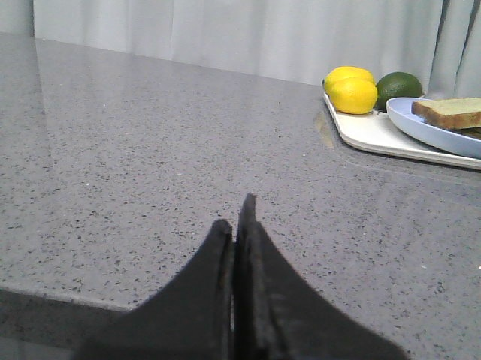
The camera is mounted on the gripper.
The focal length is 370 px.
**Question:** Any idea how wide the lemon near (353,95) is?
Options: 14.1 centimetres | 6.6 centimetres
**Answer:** 6.6 centimetres

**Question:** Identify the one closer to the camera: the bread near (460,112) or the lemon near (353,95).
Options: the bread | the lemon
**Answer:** the bread

